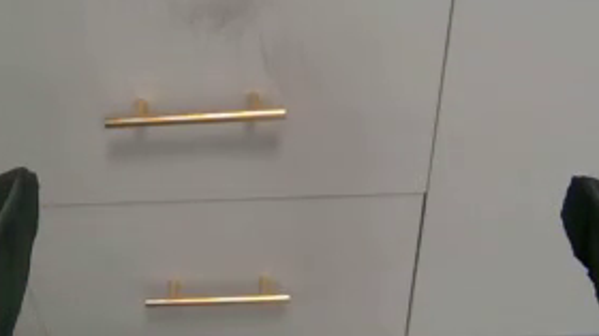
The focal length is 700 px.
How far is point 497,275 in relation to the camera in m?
0.735

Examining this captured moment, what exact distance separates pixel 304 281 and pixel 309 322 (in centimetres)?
6.8

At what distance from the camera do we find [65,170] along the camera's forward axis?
2.036 ft

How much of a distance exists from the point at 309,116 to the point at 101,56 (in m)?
0.177

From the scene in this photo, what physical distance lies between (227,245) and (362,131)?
0.181 metres

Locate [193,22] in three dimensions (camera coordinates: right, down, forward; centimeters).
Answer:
(-8.2, -11.0, 53.9)

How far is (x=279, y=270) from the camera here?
714 mm

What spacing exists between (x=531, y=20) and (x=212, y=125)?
0.877 ft

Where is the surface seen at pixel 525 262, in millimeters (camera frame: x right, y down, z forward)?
(230, 98, 726)

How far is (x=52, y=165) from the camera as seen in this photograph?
617 millimetres

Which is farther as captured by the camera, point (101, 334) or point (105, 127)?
point (101, 334)

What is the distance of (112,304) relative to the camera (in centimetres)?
74.2

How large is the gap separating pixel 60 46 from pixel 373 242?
34.5cm

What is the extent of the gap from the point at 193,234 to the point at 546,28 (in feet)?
1.181

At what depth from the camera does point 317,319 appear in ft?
2.527

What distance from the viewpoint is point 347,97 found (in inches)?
23.12

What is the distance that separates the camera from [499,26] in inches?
21.91

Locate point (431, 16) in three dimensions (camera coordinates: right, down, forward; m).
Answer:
(0.099, -0.114, 0.547)

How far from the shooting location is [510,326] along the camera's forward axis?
793mm
